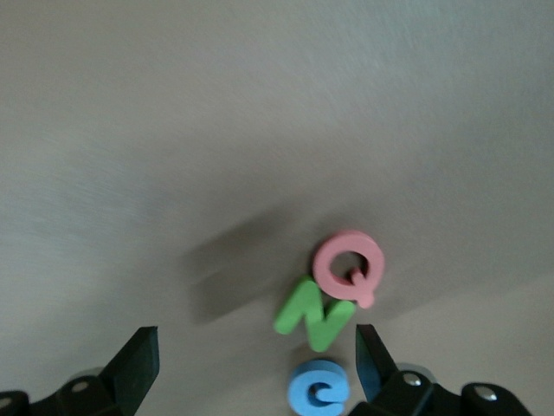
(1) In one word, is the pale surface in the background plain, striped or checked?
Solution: plain
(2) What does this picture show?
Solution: A dark two-fingered gripper is above a pale grey surface with pink, green and blue letter shapes on it.
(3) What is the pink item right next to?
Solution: It is right next to the green letter.
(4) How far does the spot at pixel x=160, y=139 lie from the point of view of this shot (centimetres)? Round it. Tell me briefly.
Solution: 15 cm.
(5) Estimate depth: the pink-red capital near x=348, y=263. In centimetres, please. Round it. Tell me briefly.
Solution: Close to 17 cm.
